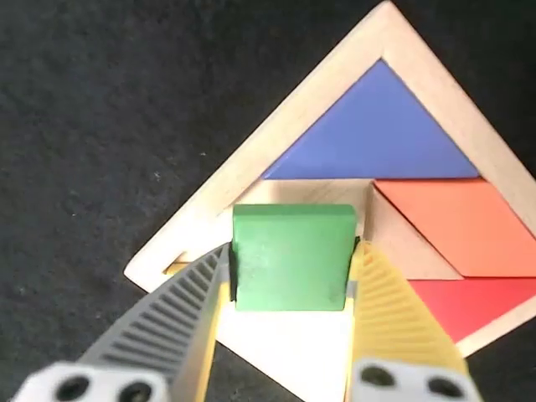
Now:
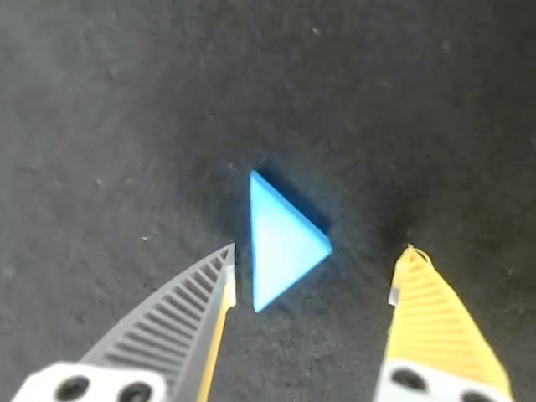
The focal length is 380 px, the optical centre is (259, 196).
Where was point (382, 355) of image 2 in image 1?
hidden
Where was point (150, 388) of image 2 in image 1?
on the gripper
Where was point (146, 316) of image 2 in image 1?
on the gripper
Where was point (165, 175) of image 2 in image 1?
out of view
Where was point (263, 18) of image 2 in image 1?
out of view
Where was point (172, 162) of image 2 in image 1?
out of view
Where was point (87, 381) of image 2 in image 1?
on the gripper
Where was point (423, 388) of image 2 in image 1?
on the gripper
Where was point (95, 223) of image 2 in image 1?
out of view
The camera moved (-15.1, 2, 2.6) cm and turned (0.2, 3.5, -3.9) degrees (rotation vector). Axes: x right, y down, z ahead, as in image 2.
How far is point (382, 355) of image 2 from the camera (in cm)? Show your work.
Same point in image 1: hidden, so can't triangulate
Depth: about 13.9 cm
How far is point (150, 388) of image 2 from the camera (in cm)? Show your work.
Same point in image 1: it moves with the camera, so can't triangulate
Depth: about 7.1 cm
